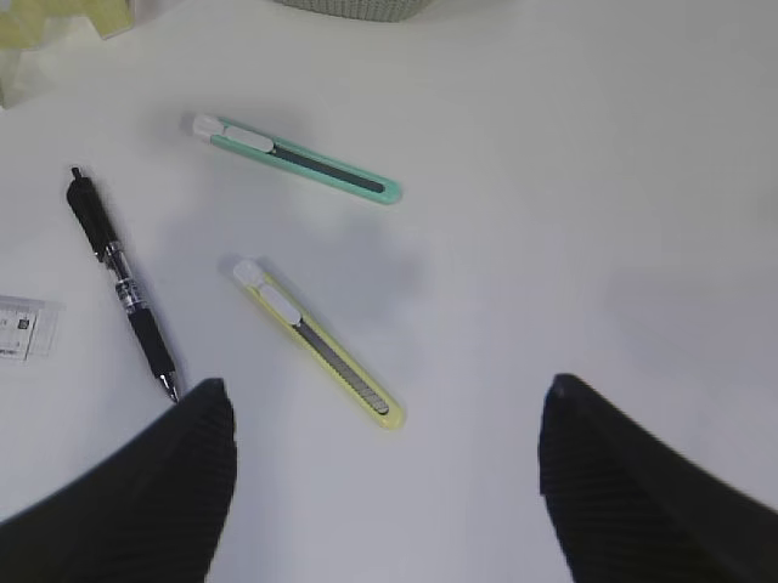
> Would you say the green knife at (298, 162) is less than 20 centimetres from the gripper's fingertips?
nope
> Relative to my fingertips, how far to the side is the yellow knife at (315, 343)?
3.6 centimetres to the left
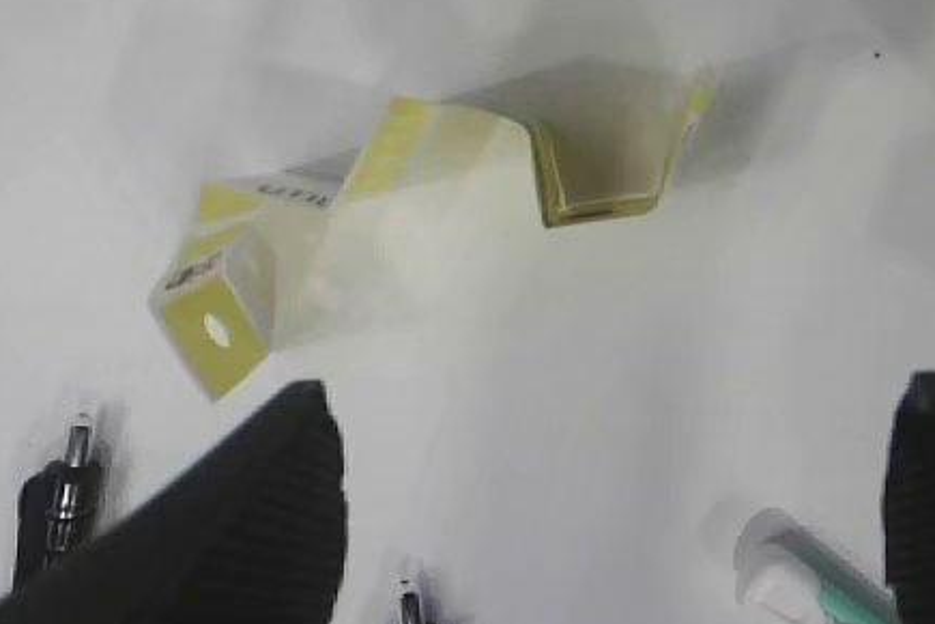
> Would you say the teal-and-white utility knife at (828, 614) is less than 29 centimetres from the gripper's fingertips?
yep
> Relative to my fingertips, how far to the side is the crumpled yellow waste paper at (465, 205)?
2.8 centimetres to the left
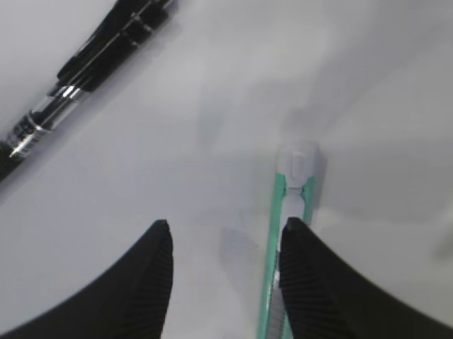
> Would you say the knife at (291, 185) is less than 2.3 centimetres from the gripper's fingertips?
nope
